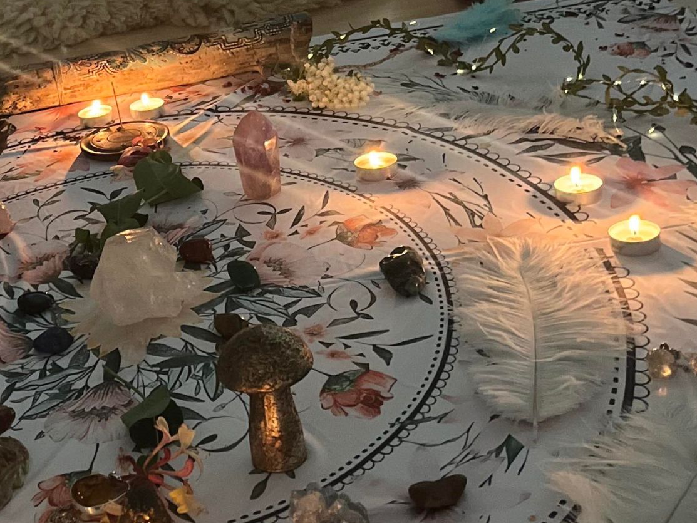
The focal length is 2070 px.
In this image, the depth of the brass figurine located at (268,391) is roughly 1.34 meters.
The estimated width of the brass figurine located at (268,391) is 0.05 meters.
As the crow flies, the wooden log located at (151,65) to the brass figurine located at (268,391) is 0.70 meters.
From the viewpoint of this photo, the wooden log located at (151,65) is 2.00 meters away.
